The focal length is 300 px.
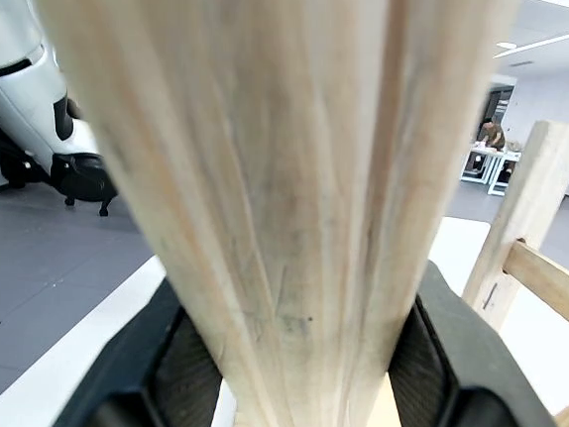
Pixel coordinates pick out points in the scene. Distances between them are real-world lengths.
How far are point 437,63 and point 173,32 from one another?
0.035 m

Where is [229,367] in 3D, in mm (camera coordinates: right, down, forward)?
(-13, 36, 68)

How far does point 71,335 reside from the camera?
258 mm

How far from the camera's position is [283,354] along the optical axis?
0.207ft

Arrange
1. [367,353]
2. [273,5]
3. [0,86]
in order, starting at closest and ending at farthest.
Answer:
[273,5]
[367,353]
[0,86]

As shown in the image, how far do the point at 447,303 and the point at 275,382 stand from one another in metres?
0.043

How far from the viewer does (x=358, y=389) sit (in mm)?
72

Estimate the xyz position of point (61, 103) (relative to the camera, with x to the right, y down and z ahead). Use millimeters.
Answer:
(-192, -94, 276)

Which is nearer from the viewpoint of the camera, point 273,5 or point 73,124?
point 273,5

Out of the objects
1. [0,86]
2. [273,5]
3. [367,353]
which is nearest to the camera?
[273,5]

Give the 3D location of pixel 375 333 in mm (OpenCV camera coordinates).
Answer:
(19, 25, 61)

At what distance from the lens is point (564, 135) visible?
174mm

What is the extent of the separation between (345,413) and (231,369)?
0.034 meters

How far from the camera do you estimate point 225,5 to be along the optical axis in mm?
38

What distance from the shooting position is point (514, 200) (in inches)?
7.72

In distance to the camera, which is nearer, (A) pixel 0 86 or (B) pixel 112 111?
(B) pixel 112 111

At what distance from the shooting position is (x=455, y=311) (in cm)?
5.8

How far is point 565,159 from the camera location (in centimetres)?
17.9

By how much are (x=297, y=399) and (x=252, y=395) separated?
0.012m

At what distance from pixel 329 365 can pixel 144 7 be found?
0.229 feet

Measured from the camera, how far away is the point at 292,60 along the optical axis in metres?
0.041

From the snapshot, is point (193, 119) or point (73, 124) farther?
point (73, 124)

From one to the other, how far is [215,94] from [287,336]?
46mm
